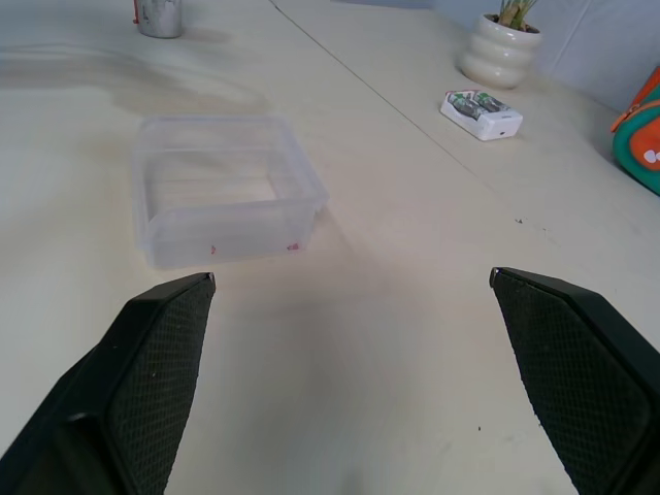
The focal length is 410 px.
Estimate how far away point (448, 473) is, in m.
0.188
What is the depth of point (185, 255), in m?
0.248
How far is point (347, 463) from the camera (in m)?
0.183
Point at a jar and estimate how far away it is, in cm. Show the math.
Pixel: (160, 17)
Edges: (133, 19), (182, 19)
Size in pixels = 182 - 133 = 49 px
Real size ≈ 5.7 cm
Depth = focal length × real size / size in pixels = 410 × 5.7 / 49 = 47.7 cm
